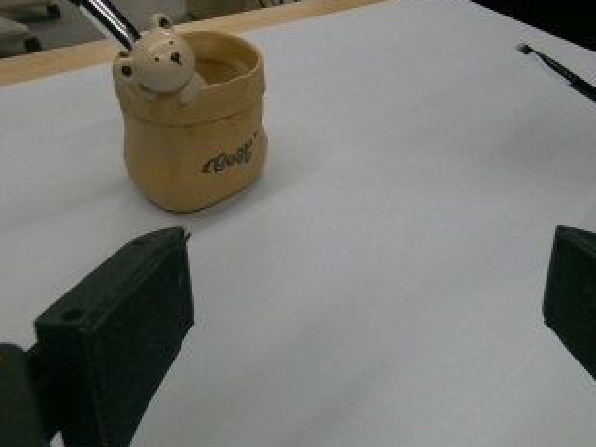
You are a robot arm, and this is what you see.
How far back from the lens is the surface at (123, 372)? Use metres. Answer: 0.069m
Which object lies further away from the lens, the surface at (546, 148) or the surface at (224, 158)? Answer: The surface at (546, 148)
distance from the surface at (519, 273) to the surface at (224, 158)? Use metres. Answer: 0.181m
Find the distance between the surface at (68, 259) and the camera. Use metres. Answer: 0.227m
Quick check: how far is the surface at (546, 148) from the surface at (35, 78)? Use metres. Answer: 0.444m
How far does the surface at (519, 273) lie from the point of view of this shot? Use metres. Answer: 0.236m
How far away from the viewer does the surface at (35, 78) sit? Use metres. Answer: 0.388m
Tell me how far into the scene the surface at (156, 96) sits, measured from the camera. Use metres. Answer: 0.202m
